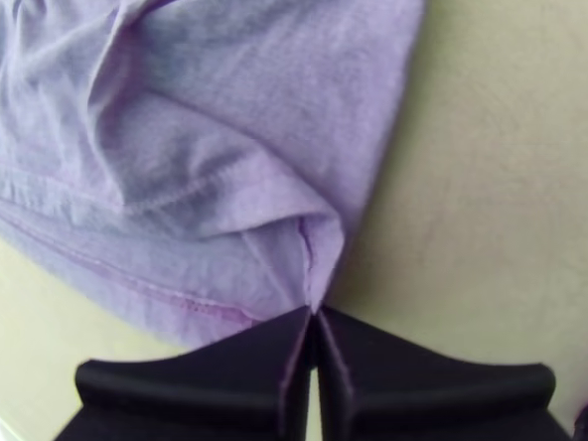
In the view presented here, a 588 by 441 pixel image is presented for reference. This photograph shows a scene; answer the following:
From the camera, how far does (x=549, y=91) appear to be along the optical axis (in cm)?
8.9

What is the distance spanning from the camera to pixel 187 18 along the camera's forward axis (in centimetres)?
10.5

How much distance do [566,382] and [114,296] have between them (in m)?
0.207

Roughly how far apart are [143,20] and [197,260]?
9.7cm

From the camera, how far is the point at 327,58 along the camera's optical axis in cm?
10.4

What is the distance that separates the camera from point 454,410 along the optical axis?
0.119 ft

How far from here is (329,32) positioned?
102 millimetres

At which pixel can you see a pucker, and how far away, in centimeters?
[258, 184], 11.3 centimeters

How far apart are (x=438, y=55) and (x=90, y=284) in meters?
0.176

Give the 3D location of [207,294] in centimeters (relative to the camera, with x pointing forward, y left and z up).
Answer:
(12.7, 3.4, -2.8)

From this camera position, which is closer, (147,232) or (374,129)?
(374,129)

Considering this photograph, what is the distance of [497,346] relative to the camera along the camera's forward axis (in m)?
0.107

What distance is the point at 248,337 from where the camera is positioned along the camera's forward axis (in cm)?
7.3

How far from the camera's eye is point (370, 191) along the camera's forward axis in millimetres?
110

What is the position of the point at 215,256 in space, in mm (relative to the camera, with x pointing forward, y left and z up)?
(124, 29, -13)

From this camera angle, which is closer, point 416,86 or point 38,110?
point 416,86

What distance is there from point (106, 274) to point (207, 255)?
0.056m
